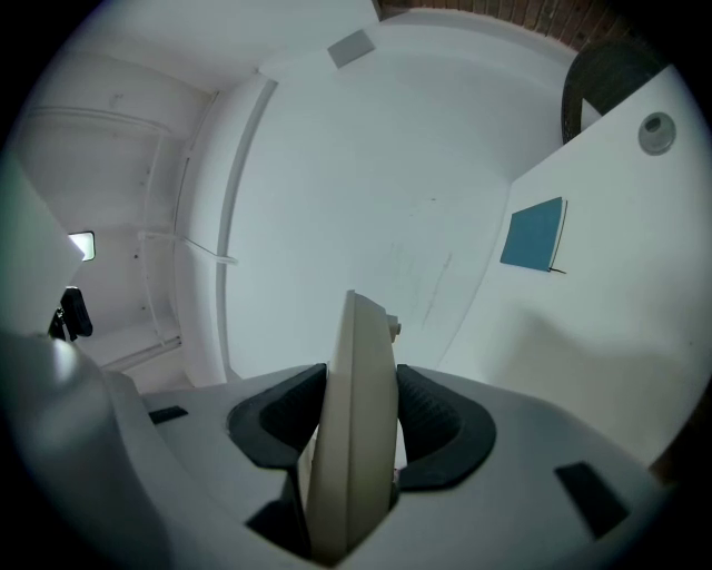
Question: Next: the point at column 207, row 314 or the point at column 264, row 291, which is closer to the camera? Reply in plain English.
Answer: The closer one is the point at column 264, row 291.

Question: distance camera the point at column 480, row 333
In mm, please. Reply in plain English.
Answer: 530 mm from the camera.

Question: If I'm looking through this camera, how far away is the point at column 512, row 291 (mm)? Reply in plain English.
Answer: Depth: 412 mm.

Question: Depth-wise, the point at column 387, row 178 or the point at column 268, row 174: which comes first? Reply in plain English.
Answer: The point at column 387, row 178 is closer.

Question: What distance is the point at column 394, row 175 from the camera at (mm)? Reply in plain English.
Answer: 550 mm from the camera.

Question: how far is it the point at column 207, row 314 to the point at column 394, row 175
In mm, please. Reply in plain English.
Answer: approx 1692 mm

